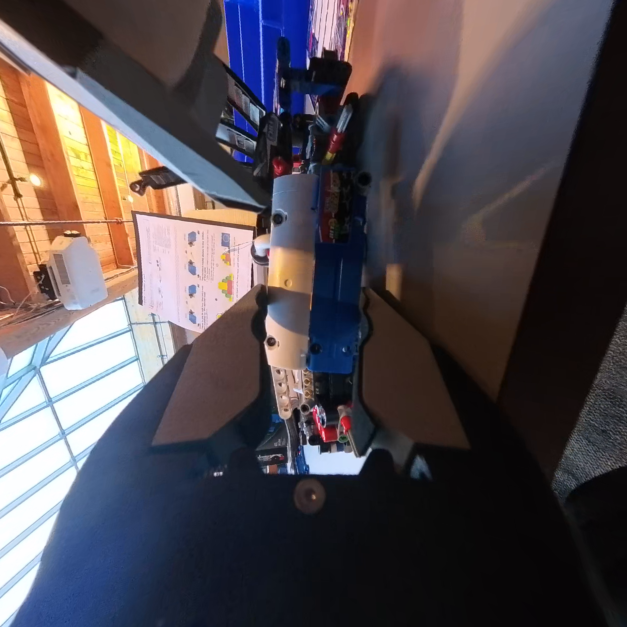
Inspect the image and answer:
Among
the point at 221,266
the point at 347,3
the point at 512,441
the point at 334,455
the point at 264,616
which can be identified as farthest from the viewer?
the point at 221,266

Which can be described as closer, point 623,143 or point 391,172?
point 623,143

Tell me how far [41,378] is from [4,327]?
3.686 m

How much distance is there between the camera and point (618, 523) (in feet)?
0.419

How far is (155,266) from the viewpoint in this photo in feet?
2.449

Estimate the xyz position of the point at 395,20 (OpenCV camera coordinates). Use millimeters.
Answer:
(35, -124, 111)

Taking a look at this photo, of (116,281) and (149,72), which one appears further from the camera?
(116,281)

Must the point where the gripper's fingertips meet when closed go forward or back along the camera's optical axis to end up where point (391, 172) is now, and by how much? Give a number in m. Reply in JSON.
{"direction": "back", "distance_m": 0.031}

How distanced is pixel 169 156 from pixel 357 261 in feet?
0.283

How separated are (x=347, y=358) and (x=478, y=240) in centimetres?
8.0

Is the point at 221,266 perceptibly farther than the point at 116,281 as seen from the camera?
No

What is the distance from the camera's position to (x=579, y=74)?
50 millimetres

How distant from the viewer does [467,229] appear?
3.10 inches

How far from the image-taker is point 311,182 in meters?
0.123

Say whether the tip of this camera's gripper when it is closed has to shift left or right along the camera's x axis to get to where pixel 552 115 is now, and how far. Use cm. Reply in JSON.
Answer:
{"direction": "right", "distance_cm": 5.0}

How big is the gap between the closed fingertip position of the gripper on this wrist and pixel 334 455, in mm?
190

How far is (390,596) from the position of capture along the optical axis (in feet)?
0.128

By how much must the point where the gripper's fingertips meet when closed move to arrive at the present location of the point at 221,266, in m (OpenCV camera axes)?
(-0.222, -0.099, 0.484)

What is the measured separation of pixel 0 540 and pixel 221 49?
7.252 m

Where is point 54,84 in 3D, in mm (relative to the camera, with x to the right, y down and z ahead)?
(-94, -83, 95)

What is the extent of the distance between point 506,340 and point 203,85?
172mm

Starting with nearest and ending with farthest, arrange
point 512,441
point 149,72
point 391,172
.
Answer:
point 512,441 → point 149,72 → point 391,172

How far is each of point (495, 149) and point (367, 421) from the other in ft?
0.259

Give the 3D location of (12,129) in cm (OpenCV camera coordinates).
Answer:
(-351.1, -215.3, 307.2)

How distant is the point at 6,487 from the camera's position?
430.1cm

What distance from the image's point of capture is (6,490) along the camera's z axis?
4.299 meters

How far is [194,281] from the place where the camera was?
67.6 centimetres
